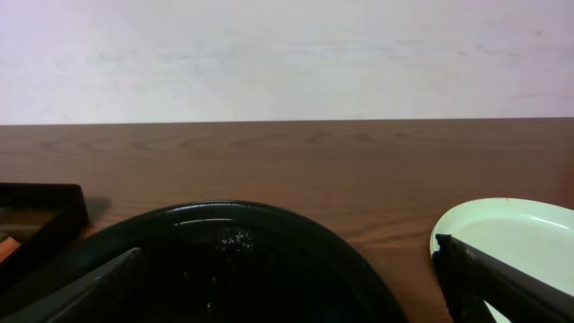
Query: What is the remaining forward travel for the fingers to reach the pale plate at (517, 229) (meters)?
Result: Estimated 0.185 meters.
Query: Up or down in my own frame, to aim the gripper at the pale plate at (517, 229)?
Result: Move down.
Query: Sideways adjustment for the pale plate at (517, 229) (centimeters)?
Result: 25.2 centimeters to the right.
